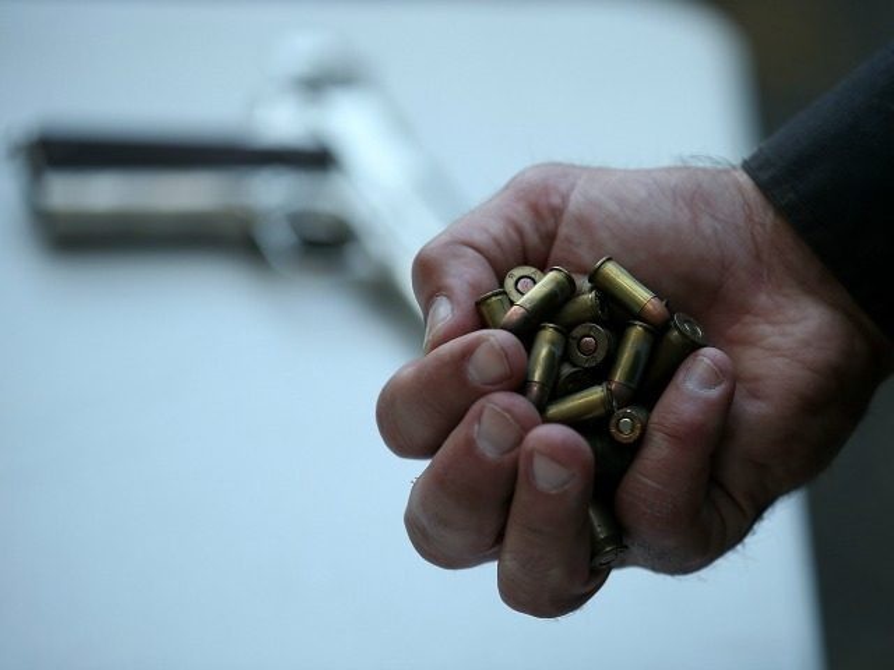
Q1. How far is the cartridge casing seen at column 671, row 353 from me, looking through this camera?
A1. 42.9 cm

